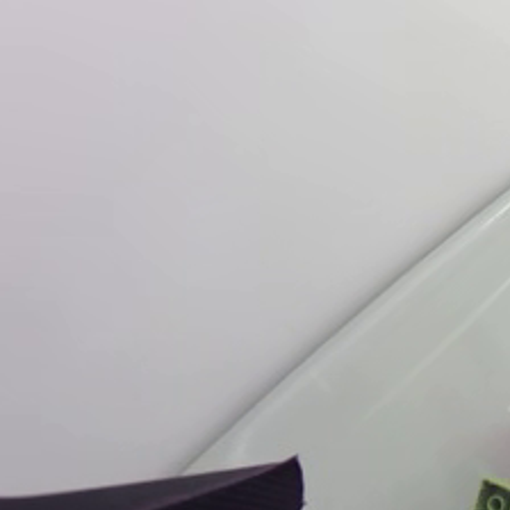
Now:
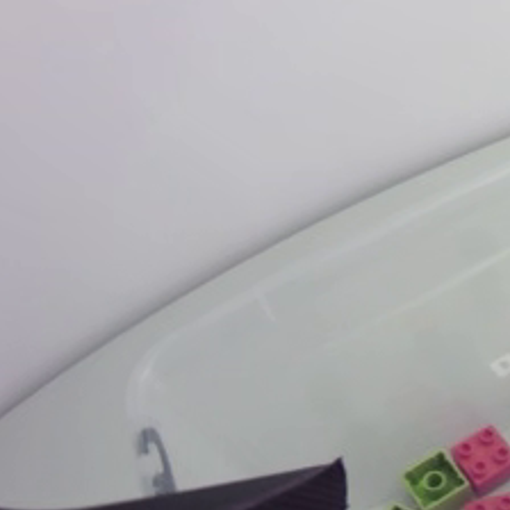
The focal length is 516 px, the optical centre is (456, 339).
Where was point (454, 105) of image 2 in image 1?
[410, 213]
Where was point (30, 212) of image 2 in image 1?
[68, 390]
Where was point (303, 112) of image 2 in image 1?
[287, 253]
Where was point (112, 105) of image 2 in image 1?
[122, 281]
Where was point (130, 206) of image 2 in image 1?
[158, 368]
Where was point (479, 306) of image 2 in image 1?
[483, 351]
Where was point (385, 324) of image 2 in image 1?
[416, 383]
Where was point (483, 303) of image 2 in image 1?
[486, 349]
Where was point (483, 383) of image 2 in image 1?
[507, 418]
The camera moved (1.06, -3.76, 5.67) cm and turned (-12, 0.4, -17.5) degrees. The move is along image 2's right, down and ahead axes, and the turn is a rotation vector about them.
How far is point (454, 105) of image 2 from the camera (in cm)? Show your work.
In image 1: (410, 213)
Lens distortion: too large to triangulate
Depth by eye ≈ 53.1 cm
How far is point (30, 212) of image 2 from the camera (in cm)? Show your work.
In image 1: (68, 390)
Lens distortion: too large to triangulate
Depth by eye ≈ 33.8 cm
